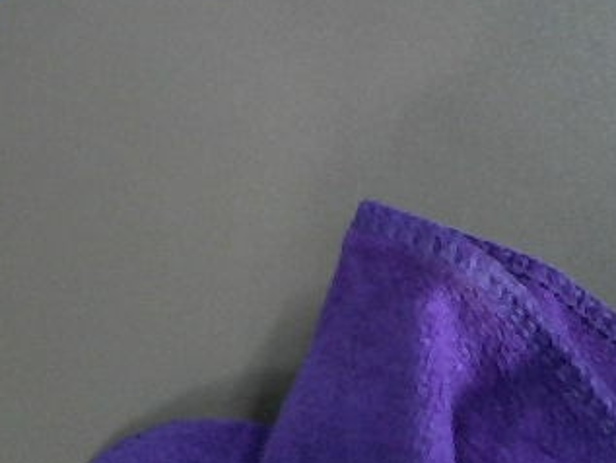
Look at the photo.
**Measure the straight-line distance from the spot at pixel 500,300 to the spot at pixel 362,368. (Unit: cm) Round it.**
3cm

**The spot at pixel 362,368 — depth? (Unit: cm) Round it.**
18cm

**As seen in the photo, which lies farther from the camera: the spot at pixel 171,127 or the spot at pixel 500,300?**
the spot at pixel 171,127

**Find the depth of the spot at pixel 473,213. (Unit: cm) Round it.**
21cm

